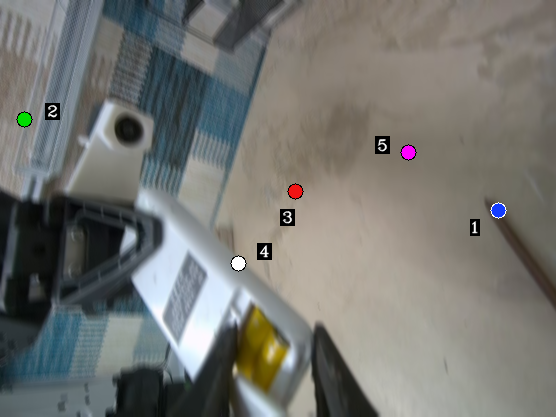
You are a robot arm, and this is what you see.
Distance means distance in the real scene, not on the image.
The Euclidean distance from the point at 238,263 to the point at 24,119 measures 67 cm.
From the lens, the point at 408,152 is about 20 cm away.
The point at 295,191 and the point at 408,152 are 16 cm apart.
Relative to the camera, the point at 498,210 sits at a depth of 14 cm.
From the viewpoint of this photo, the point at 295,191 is 33 cm away.
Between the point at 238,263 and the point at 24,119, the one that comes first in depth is the point at 238,263.
